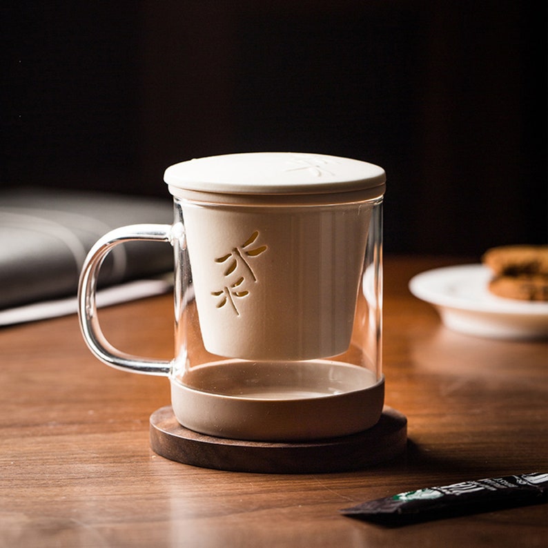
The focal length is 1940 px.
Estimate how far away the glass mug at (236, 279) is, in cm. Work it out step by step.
Edges: (78, 297), (381, 297)
Actual size ≈ 11.7 cm
Size in the image = 381 - 78 = 303 px
Depth = focal length · actual size / size in the image = 1940 · 11.7 / 303 = 74.9 cm
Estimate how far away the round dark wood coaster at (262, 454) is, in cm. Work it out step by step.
Edges: (149, 438), (406, 440)
Actual size ≈ 10.1 cm
Size in the image = √((406 - 149)² + (440 - 438)²) = 257 px
Depth = focal length · actual size / size in the image = 1940 · 10.1 / 257 = 76.2 cm
